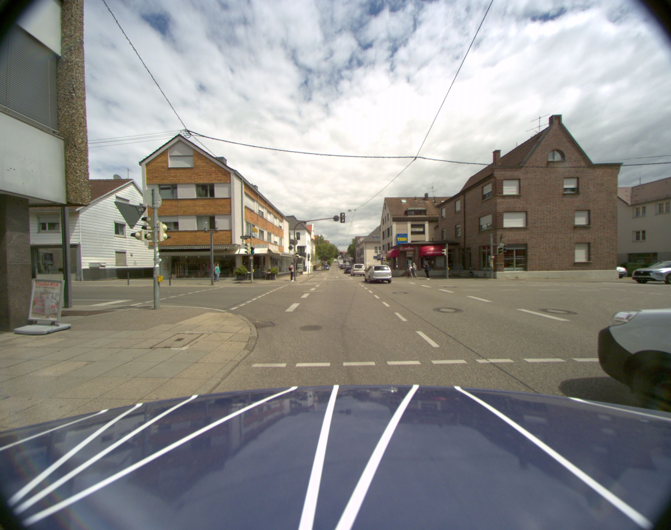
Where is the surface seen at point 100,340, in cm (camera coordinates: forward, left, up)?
(504, 506, -155)

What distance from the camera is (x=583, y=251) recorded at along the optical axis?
21.3m

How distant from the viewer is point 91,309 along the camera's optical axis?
8.72 metres

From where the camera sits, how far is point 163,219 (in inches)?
813

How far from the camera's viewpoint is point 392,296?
37.7 ft

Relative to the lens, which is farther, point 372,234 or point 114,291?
point 372,234

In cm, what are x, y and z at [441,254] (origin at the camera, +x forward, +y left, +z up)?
(2722, -1206, 148)

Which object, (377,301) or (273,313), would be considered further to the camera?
(377,301)

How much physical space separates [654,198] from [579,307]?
30520mm

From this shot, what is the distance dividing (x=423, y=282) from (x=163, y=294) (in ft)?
61.7

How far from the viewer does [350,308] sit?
875cm

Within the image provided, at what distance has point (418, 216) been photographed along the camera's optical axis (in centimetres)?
4376

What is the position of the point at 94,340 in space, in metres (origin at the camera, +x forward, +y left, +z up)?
(5.03, 5.17, -1.54)

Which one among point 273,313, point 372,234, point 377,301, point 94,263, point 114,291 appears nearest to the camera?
point 273,313

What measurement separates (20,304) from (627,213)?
4611 centimetres

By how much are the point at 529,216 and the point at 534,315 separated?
1869 centimetres

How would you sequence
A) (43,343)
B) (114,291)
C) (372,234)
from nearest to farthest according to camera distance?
1. (43,343)
2. (114,291)
3. (372,234)

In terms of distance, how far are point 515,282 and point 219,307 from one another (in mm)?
21294

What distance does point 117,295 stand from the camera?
40.9ft

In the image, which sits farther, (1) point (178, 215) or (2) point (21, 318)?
(1) point (178, 215)

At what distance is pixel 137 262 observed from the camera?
982 inches

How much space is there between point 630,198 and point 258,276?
43.3m

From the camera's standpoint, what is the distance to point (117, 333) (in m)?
5.49
